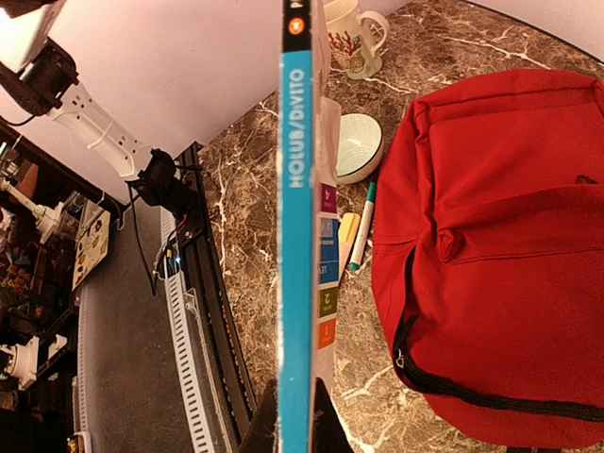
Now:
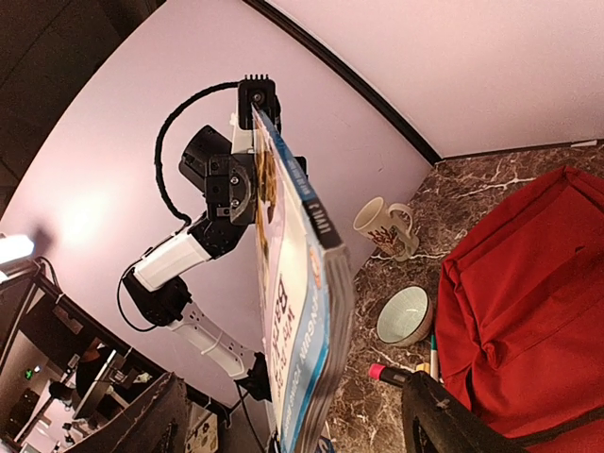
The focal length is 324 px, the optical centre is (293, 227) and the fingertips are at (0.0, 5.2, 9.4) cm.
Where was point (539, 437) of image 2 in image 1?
[477, 399]
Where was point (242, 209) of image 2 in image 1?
out of view
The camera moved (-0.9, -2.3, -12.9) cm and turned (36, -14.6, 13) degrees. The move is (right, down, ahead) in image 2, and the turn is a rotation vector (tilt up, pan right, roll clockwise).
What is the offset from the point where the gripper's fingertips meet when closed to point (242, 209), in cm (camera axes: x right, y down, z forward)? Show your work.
Match in image 1: out of view, so can't triangulate
Estimated depth ≈ 29.0 cm
Right of the camera = (x − centre x) × depth ÷ focal length = (242 − 293) × 29.0 ÷ 324 = -4.6 cm
Down from the camera = (y − centre y) × depth ÷ focal length = (209 − 227) × 29.0 ÷ 324 = -1.6 cm
Offset = (right, down, depth) − fingertips = (-4.6, -1.6, 29.0) − (0.0, 5.2, 9.4) = (-4.6, -6.8, 19.6) cm
Between the fingers? no
